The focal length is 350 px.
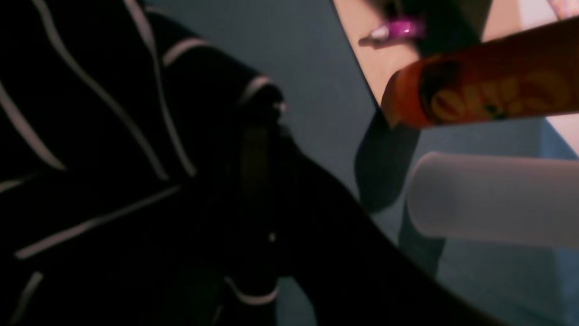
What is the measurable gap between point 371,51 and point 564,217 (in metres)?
0.18

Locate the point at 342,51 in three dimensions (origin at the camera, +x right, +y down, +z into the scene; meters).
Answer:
(0.041, -0.089, 0.284)

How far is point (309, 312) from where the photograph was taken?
0.27 m

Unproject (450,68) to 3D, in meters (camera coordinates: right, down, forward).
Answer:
(0.120, -0.070, 0.272)

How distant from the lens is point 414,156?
343mm

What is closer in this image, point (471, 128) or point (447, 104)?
point (447, 104)

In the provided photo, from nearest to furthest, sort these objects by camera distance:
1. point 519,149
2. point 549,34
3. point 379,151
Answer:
point 549,34 → point 379,151 → point 519,149

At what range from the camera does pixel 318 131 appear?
0.886 ft

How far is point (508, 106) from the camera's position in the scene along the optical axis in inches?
9.86

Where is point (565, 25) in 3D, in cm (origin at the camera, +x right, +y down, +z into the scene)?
(16.5, -8.2, 22.2)

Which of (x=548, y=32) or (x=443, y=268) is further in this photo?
(x=443, y=268)

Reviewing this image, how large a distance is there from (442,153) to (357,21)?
165 mm

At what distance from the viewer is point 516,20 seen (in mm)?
465

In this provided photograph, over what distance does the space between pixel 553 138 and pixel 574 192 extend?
35.4 cm

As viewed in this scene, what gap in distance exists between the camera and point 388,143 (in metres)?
0.32

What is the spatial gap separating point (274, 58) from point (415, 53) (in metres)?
0.16

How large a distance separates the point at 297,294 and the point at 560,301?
516 millimetres

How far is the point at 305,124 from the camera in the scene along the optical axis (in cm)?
26.2

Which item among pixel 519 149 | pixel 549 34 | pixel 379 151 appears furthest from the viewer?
pixel 519 149

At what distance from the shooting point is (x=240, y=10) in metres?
0.23

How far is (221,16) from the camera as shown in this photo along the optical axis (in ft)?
0.72

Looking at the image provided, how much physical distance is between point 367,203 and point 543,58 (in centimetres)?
15.4

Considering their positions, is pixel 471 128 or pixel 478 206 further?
pixel 471 128
